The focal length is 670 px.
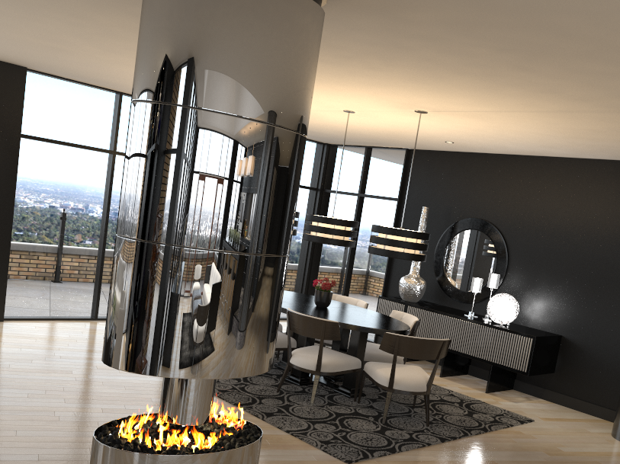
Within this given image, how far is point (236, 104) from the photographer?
298 cm

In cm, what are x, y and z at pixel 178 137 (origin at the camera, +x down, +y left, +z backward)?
(-40, 56, -292)

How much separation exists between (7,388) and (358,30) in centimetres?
375

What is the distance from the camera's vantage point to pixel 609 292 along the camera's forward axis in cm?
712

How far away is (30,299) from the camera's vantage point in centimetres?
767

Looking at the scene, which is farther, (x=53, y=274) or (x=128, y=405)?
(x=53, y=274)

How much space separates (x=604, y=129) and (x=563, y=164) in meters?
2.08

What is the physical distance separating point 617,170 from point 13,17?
588cm

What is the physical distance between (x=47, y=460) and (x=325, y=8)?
303 centimetres

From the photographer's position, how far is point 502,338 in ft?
24.0

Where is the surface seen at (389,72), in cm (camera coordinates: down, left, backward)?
(-109, -55, -475)

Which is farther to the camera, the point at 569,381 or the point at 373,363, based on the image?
the point at 569,381

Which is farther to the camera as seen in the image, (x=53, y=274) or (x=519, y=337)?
(x=53, y=274)

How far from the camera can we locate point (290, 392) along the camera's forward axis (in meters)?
6.21

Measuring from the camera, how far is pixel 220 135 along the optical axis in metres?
2.96

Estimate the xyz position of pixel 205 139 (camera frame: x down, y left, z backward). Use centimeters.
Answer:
(-39, 45, -294)

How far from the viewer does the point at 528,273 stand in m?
7.82

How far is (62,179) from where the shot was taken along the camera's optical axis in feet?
25.5

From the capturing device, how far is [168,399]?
321cm

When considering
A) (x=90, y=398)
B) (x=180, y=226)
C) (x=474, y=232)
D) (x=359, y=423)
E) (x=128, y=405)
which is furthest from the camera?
(x=474, y=232)

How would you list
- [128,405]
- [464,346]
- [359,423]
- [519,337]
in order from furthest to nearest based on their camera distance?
[464,346]
[519,337]
[359,423]
[128,405]

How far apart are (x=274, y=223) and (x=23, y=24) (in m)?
3.08

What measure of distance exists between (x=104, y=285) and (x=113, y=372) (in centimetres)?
239
